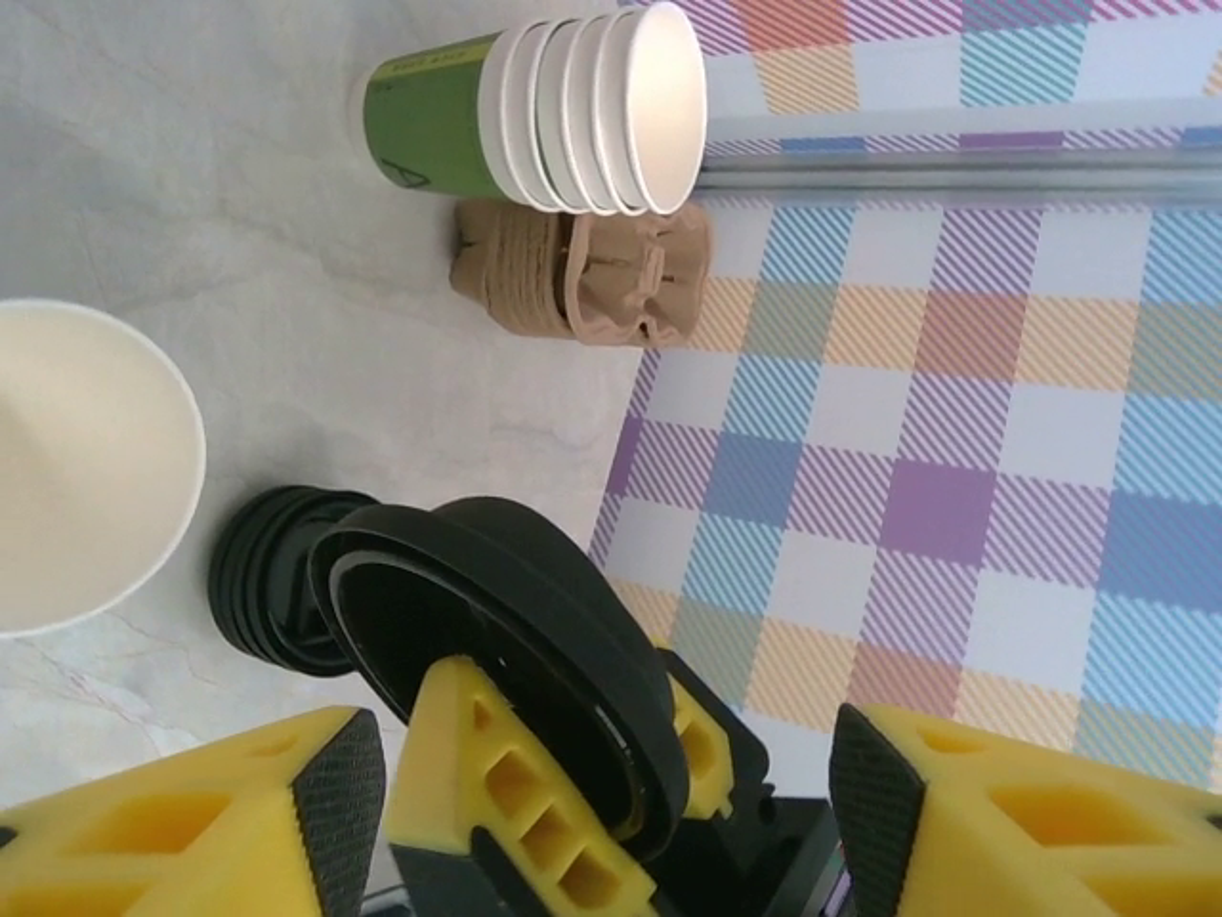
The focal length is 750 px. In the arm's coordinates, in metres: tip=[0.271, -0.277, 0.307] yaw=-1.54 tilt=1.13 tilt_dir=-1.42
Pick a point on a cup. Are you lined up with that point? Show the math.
Cup: pixel (100, 415)
Spot straight below the gripper: left of the image
Gap right in the image ≈ 0.070 m
Gap up in the image ≈ -0.001 m
Image right, in the arm's axes = (cos(yaw), sin(yaw)) = (cos(-1.54), sin(-1.54)) = (0.031, -1.000)
Image up, in the arm's axes = (-sin(yaw), cos(yaw)) = (1.000, 0.031)
Move = gap right × image right + gap up × image up = 0.070 × (0.031, -1.000) + (-0.001) × (1.000, 0.031) = (0.001, -0.070) m
Goal = tip + move = (0.271, -0.277) + (0.001, -0.070) = (0.272, -0.347) m
Distance to move = √(0.001² + (-0.070)²) = 0.070 m
Lined up (within 0.02 m)? 0.070 ≥ 0.02, so no
